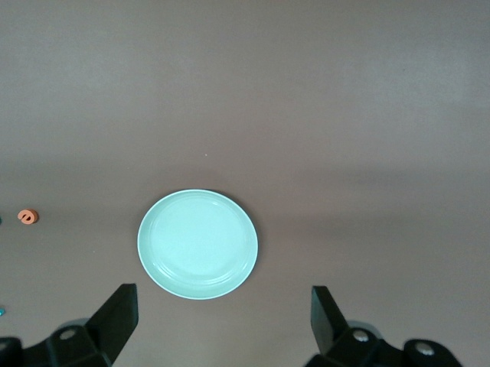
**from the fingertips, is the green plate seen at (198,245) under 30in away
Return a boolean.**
True

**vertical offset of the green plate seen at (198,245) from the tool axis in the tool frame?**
Down 3.3in

